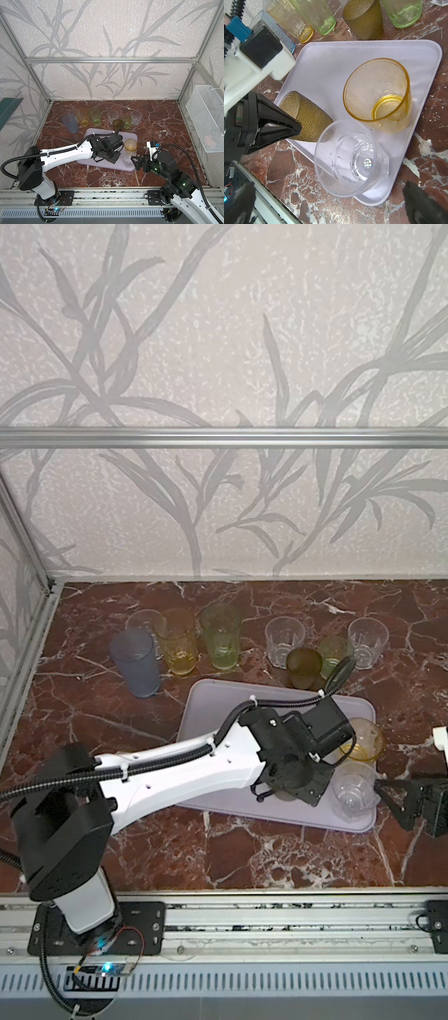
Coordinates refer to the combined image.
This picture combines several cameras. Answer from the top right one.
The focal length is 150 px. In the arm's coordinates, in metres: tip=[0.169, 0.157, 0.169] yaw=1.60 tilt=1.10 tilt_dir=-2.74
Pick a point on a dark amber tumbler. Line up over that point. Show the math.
Dark amber tumbler: at (315, 119)
Where the gripper would land: (396, 192)
Offset right in the picture ≈ -0.093 m
Offset up in the picture ≈ 0.101 m
Picture right, in the arm's axes = (cos(yaw), sin(yaw)) = (cos(1.60), sin(1.60)) = (-0.029, 1.000)
Picture up, in the arm's axes = (-sin(yaw), cos(yaw)) = (-1.000, -0.029)
Move = offset right · picture right + offset up · picture up = -0.093 · (-0.029, 1.000) + 0.101 · (-1.000, -0.029) = (-0.098, -0.096) m
Target = tip + move = (0.169, 0.157) + (-0.098, -0.096) = (0.071, 0.061) m
Length of the move = √((-0.098)² + (-0.096)²) = 0.137 m
Already lined up (within 0.02 m)? 0.137 ≥ 0.02, so no
